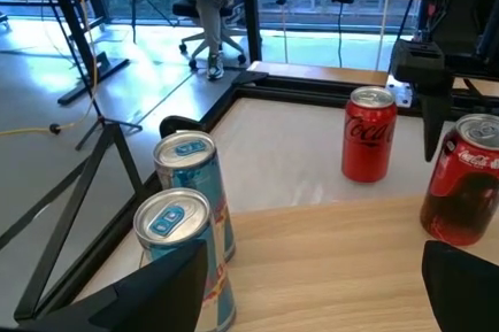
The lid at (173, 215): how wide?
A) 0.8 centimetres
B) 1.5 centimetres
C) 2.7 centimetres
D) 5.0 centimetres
D

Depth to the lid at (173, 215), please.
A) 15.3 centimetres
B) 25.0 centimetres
B

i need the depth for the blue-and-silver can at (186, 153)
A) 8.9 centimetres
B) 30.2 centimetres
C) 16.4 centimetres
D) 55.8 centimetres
B

